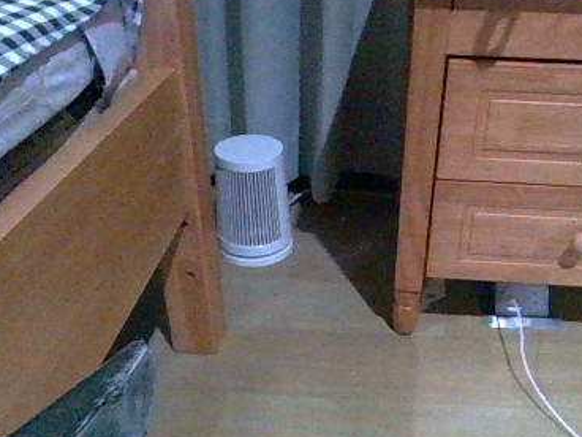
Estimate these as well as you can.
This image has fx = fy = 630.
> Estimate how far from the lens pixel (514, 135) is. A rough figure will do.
roughly 28in
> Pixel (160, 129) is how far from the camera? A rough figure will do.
roughly 24in
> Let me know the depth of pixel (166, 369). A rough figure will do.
roughly 33in
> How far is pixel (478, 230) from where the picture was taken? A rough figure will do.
roughly 30in
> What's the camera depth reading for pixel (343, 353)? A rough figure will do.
roughly 34in
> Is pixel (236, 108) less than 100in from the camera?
yes
